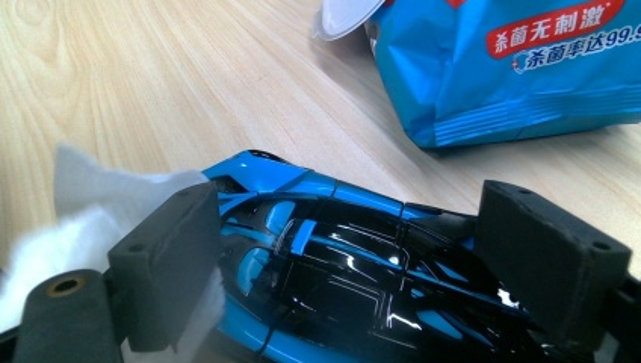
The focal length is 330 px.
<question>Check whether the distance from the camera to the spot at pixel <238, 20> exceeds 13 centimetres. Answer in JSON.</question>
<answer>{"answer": true}</answer>
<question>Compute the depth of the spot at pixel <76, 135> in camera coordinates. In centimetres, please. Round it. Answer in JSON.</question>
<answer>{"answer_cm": 17}</answer>
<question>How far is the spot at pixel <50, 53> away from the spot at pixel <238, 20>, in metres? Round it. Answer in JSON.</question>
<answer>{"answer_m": 0.13}</answer>
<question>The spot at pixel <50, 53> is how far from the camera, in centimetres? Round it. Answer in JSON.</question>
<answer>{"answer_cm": 22}</answer>
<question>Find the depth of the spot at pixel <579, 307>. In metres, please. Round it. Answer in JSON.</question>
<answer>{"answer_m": 0.06}</answer>
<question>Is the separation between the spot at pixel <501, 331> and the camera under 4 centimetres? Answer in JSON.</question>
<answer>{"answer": false}</answer>
